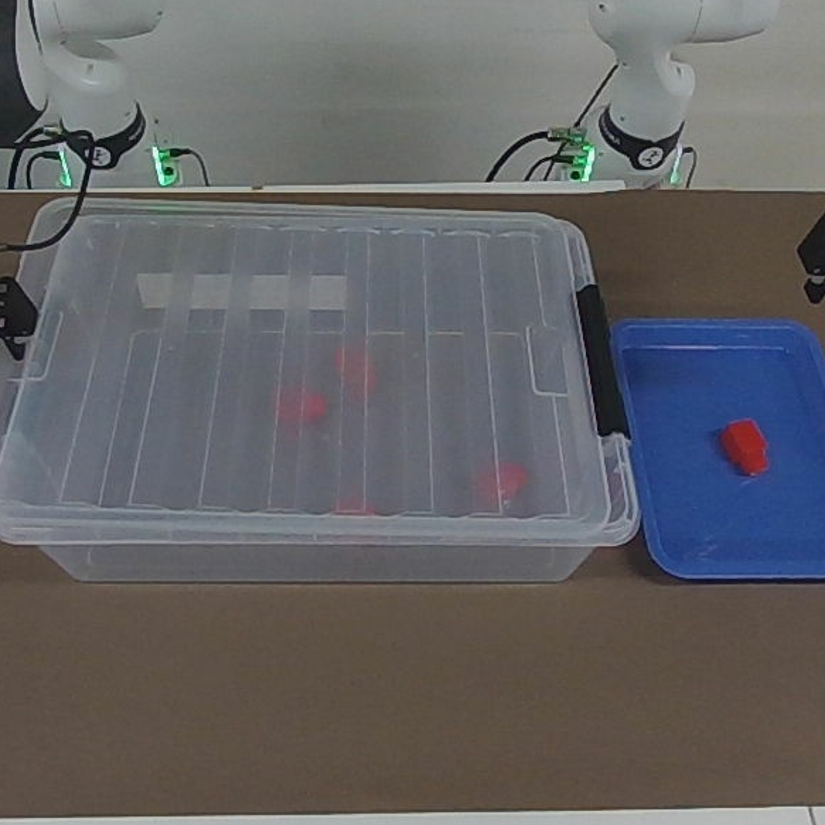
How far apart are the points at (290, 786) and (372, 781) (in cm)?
7.5
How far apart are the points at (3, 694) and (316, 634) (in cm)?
30.5
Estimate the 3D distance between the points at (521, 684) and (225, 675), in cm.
29.1
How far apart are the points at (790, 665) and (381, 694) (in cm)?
40.8
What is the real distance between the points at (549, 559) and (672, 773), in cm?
22.7
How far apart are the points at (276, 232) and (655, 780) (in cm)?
66.4
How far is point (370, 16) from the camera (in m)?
1.706
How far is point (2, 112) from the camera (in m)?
0.655
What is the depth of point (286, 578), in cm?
90.9
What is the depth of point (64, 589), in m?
0.899
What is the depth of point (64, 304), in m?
0.897
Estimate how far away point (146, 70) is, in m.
1.789
